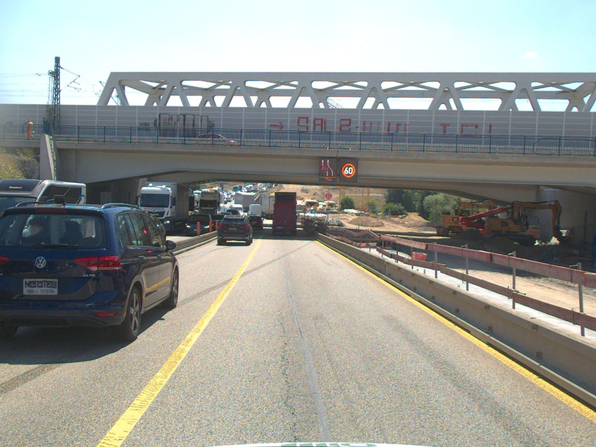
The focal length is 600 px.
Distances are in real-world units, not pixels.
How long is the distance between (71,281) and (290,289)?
7.33 meters

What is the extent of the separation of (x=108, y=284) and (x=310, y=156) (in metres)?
39.7

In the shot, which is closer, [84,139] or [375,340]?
[375,340]

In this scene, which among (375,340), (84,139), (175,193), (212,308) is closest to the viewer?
(375,340)

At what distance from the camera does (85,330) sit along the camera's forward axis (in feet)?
20.0

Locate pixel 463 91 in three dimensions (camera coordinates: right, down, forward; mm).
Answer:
(18205, -13885, 66267)

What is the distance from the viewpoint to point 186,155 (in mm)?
48749

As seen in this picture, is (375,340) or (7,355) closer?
(7,355)

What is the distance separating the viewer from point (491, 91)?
6569 cm

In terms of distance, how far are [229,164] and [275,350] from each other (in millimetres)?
42083

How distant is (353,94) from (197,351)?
63983 millimetres

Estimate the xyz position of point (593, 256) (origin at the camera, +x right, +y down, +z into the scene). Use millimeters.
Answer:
(21234, 2234, 43328)

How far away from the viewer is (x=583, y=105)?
63837 mm

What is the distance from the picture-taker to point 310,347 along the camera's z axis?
24.0ft

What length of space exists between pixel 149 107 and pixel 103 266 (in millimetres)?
70701

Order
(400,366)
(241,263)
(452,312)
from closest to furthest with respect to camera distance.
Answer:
(400,366) < (452,312) < (241,263)

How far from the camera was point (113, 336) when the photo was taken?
642cm

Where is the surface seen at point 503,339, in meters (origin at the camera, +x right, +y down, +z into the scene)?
(2.52, 1.36, 7.42)

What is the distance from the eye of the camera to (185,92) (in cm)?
7266

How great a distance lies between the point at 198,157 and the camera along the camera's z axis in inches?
1926

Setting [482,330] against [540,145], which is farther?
[540,145]

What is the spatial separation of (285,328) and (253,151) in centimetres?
3834

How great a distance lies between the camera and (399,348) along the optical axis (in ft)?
24.0
